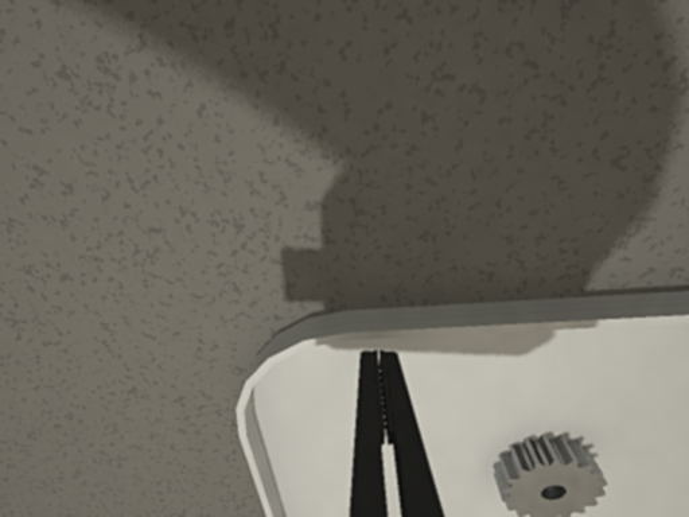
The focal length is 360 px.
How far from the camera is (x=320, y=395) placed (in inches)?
6.15

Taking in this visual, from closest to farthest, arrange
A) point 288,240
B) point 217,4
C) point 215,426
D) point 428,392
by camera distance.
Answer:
point 217,4 → point 288,240 → point 428,392 → point 215,426

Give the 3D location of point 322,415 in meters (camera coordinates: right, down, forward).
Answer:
(-0.010, 0.071, 0.162)

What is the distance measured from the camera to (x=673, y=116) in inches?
4.10

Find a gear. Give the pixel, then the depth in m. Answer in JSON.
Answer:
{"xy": [548, 469], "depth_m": 0.152}

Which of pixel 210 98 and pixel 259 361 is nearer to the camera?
pixel 210 98

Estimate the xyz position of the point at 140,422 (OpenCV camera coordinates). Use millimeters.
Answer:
(-100, 80, 174)

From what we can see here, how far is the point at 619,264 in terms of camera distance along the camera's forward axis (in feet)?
0.412

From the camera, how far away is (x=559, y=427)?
15.8cm

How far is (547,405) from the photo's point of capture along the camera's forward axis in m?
0.153

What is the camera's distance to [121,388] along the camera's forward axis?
16.5 cm

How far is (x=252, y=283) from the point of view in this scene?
5.36 inches

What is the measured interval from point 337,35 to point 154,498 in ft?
0.816

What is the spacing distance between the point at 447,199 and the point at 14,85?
14.0 centimetres

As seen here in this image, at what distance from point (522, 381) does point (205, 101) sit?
0.517ft

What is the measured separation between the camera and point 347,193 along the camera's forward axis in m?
0.119

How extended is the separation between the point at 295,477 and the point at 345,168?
0.159 m

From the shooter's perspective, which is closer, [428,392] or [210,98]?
[210,98]
